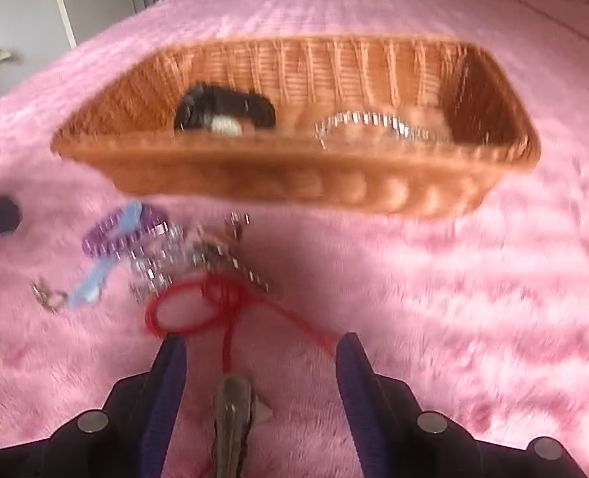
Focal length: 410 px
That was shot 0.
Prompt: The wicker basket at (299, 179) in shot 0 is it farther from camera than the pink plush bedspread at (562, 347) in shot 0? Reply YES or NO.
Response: YES

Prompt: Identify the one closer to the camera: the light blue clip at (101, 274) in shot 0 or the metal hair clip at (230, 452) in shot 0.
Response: the metal hair clip

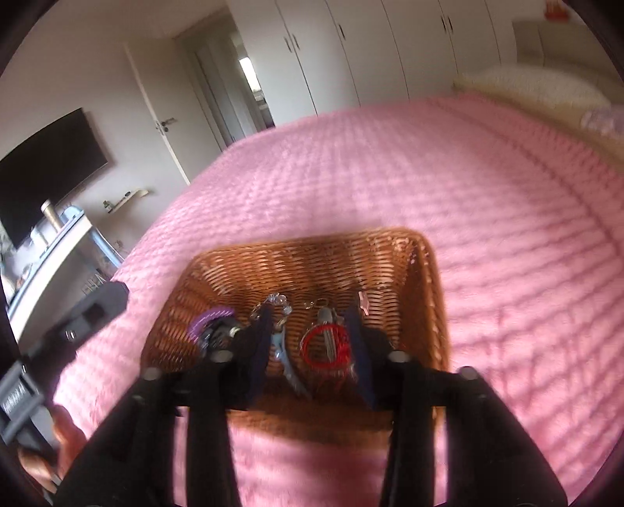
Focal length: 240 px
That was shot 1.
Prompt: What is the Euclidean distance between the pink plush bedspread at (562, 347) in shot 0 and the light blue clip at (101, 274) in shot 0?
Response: 24.0cm

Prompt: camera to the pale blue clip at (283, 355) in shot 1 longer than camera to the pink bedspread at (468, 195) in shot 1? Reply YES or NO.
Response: NO

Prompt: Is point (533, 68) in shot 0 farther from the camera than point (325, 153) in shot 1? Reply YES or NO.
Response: NO

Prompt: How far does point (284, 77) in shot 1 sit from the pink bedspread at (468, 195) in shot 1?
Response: 180.2cm

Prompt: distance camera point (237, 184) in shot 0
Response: 23.1cm

